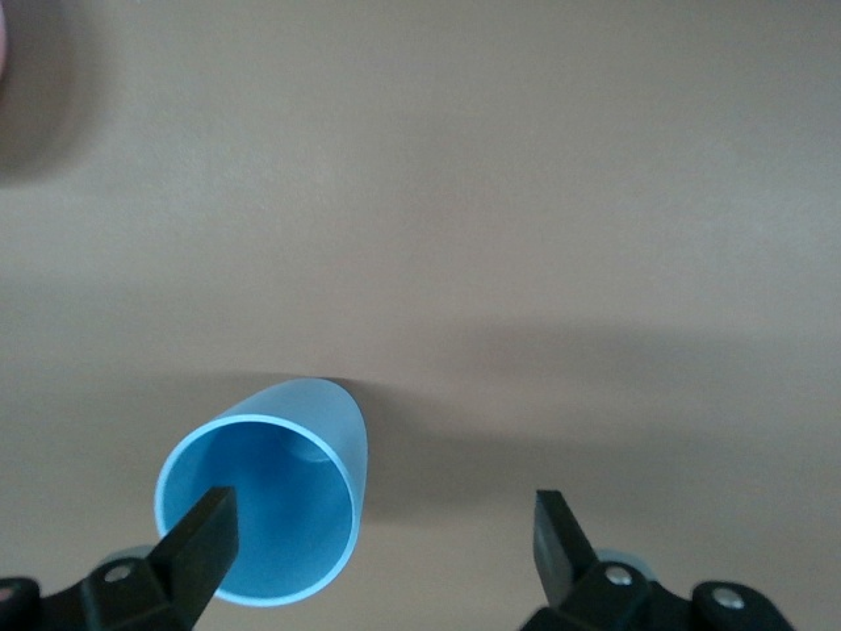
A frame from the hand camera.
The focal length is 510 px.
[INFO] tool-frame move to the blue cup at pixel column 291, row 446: left: 6.6 centimeters; down: 3.1 centimeters; forward: 13.2 centimeters
